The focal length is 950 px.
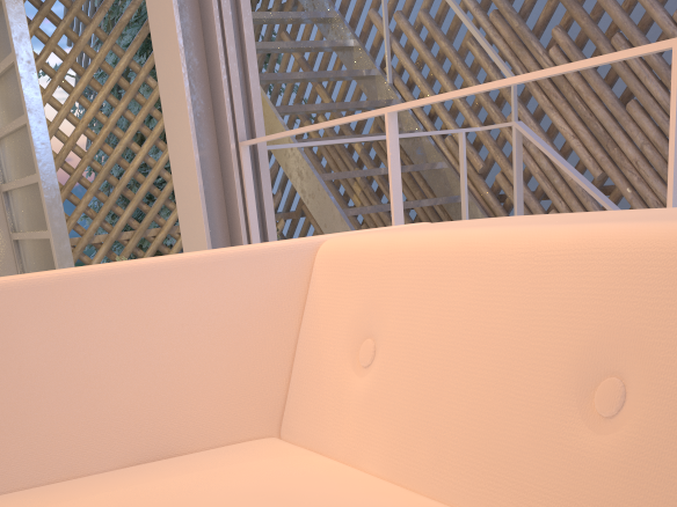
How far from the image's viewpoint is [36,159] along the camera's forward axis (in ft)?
10.2

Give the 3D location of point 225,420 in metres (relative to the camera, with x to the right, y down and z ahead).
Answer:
(-0.09, 0.13, 0.76)

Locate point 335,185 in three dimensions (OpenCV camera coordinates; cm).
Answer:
(-1, -24, 413)

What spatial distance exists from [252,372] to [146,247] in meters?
4.96

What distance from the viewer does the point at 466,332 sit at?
587 millimetres

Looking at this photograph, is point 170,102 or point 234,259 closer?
point 234,259

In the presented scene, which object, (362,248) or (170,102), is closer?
(362,248)

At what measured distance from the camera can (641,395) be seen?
46cm

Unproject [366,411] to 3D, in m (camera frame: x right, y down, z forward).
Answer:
(0.02, 0.10, 0.66)

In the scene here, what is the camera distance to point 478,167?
3.40 meters

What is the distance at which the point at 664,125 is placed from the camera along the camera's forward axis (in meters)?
2.80

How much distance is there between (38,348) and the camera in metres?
0.69

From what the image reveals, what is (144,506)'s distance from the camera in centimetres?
57

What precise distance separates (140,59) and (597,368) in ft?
15.7

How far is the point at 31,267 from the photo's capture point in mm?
3552

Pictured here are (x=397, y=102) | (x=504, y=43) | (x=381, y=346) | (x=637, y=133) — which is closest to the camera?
(x=381, y=346)

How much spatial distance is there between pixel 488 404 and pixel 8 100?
3.07 meters

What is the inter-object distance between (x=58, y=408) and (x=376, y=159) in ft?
10.8

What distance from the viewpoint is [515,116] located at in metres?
3.21

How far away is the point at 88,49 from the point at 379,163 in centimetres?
118

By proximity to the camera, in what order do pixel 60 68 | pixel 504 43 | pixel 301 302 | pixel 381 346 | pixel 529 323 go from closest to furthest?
1. pixel 529 323
2. pixel 381 346
3. pixel 301 302
4. pixel 504 43
5. pixel 60 68

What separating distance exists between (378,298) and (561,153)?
2.60m

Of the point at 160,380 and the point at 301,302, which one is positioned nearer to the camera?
the point at 160,380
